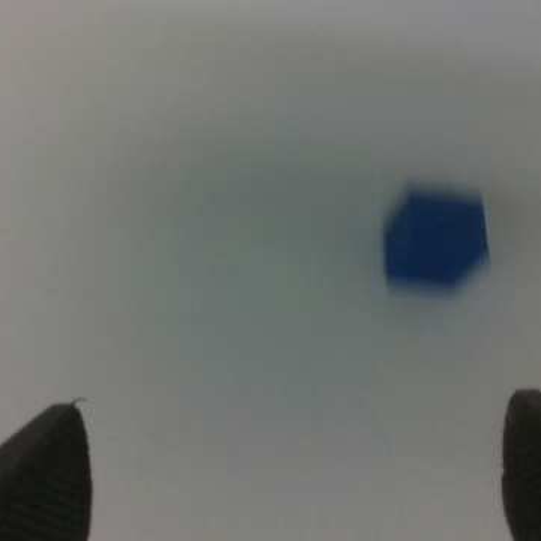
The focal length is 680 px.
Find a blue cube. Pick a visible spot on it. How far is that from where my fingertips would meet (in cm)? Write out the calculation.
Where the fingertips would meet: at (297, 448), depth: about 11.9 cm
Blue cube: at (436, 238), depth: about 43.0 cm
Forward = object depth - fingertip depth = 43.0 - 11.9 = 31.1 cm
Right of the fingertips: about 9.8 cm
Down from the fingertips: about -5.2 cm
Distance = sqrt(forward^2 + right^2 + down^2) = sqrt(31.1^2 + 9.8^2 + (-5.2)^2) = 33.0 cm
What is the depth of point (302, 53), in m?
0.562
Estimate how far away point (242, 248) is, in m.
0.458
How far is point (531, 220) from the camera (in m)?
0.521
